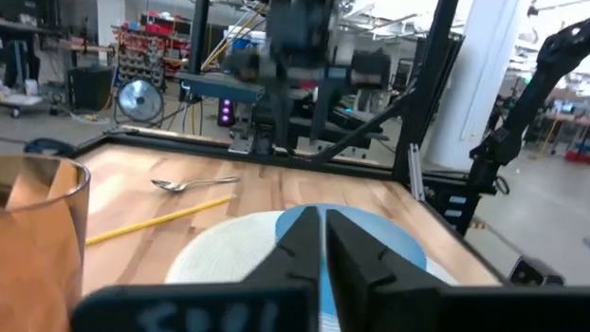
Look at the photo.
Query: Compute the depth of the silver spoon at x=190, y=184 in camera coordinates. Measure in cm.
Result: 58.0 centimeters
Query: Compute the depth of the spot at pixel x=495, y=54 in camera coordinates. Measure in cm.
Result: 319.9 centimeters
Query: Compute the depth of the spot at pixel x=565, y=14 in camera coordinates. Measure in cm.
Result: 392.3 centimeters
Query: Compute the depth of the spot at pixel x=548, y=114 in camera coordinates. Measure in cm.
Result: 450.1 centimeters
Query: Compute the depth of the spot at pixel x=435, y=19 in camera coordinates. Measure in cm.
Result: 69.7 centimeters
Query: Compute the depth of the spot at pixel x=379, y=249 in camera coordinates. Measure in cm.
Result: 7.4 centimeters
